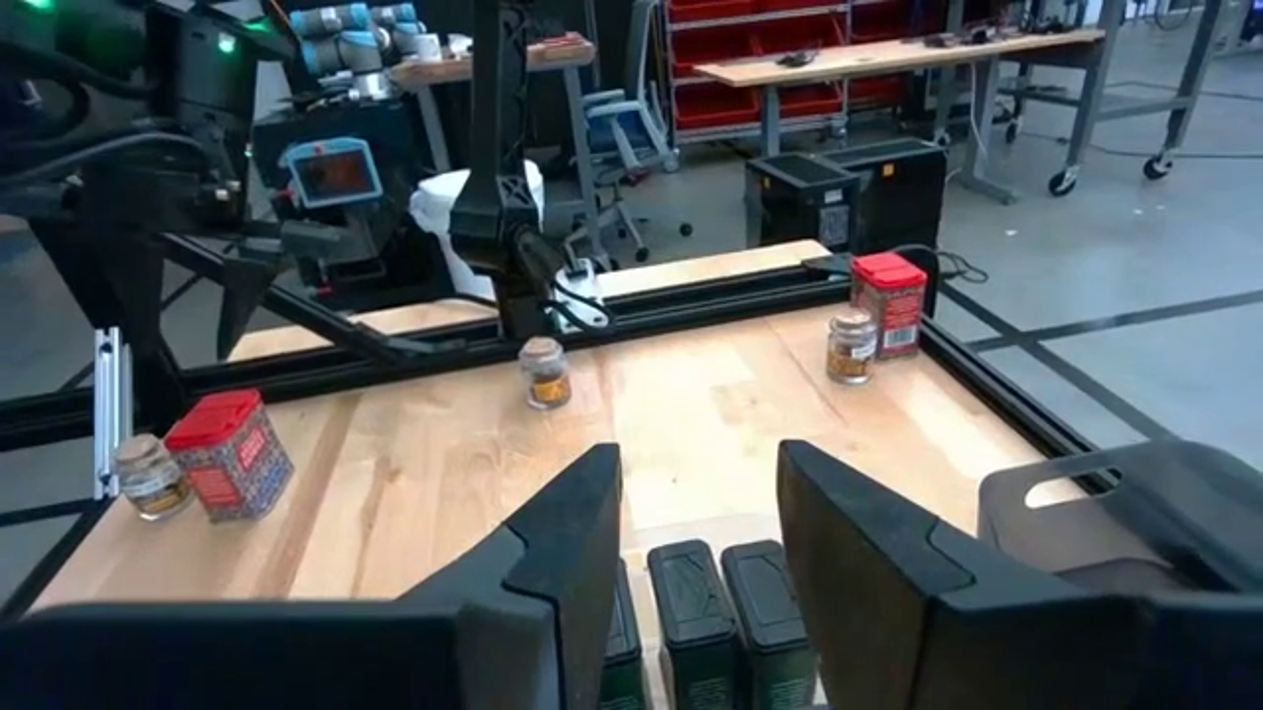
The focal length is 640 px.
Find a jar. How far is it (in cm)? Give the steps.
Pixel: (147, 470)
Endpoints: (130, 438), (168, 516)
Apparent span = √((168 - 130)² + (516 - 438)²) = 87 px
Real span ≈ 6.8 cm
Depth = focal length × real span / apparent span = 640 × 6.8 / 87 = 50.0 cm
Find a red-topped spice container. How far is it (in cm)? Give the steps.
Pixel: (225, 450)
Endpoints: (201, 398), (260, 515)
Apparent span = √((260 - 201)² + (515 - 398)²) = 131 px
Real span ≈ 10.0 cm
Depth = focal length × real span / apparent span = 640 × 10.0 / 131 = 48.9 cm
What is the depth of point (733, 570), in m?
0.296
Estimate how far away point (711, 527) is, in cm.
43.6
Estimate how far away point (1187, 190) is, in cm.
321.3
